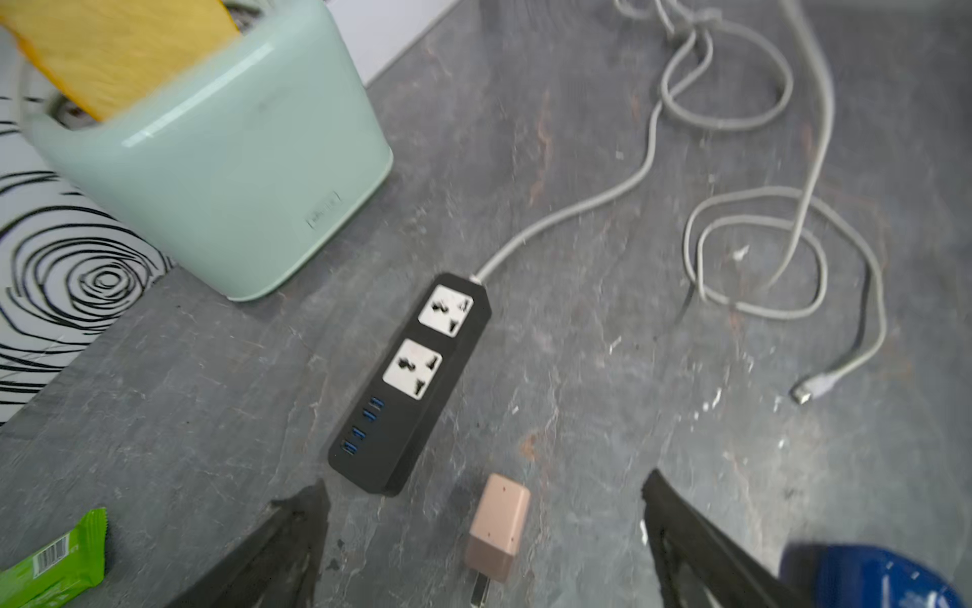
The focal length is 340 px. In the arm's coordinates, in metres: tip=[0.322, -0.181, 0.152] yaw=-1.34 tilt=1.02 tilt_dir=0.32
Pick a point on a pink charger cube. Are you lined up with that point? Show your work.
Pink charger cube: pixel (498, 526)
Spot straight below the gripper: (515, 512)
Offset right in the picture ≈ -0.009 m
Offset up in the picture ≈ -0.007 m
Picture right, in the arm's axes = (cos(yaw), sin(yaw)) = (cos(-1.34), sin(-1.34)) = (0.229, -0.973)
Picture up, in the arm's axes = (-sin(yaw), cos(yaw)) = (0.973, 0.229)
Move = offset right × picture right + offset up × picture up = -0.009 × (0.229, -0.973) + (-0.007) × (0.973, 0.229) = (-0.009, 0.007) m
New position = tip + move = (0.322, -0.181) + (-0.009, 0.007) = (0.313, -0.174) m
Length of the move = √((-0.009)² + 0.007²) = 0.011 m
Lined up (within 0.02 m)? 0.011 < 0.02, so yes
